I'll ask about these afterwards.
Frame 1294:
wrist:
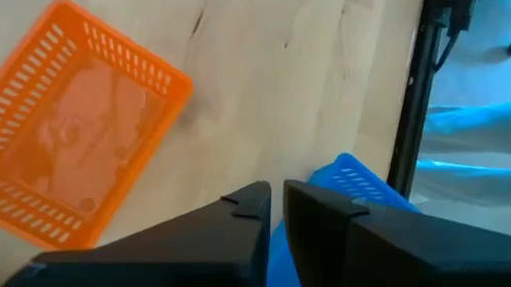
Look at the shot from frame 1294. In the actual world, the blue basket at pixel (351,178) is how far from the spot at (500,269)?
Taking depth into account, the blue basket at pixel (351,178) and the spot at (500,269) are 28 cm apart.

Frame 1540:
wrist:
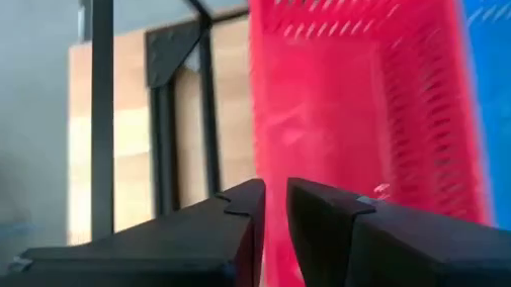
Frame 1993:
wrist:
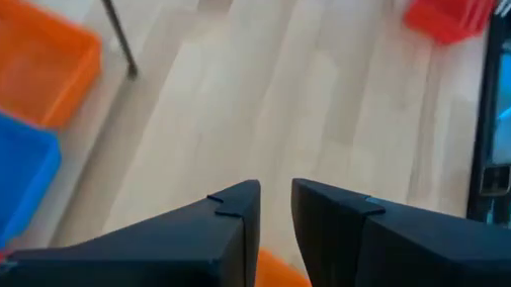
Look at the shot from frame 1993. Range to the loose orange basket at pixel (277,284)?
The distance between the lens and the loose orange basket at pixel (277,284) is 41 cm.

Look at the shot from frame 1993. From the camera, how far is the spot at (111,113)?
From where the picture was taken, the spot at (111,113) is about 43 cm away.

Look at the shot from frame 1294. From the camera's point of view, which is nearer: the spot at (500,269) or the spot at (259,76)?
Between the spot at (259,76) and the spot at (500,269), the nearer to the camera turns out to be the spot at (500,269).

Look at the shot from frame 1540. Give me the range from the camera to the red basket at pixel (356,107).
The red basket at pixel (356,107) lies at roughly 24 cm from the camera.

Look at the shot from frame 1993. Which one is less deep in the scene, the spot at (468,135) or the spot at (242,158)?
In the comparison between the spot at (468,135) and the spot at (242,158), the closer to the camera is the spot at (242,158).

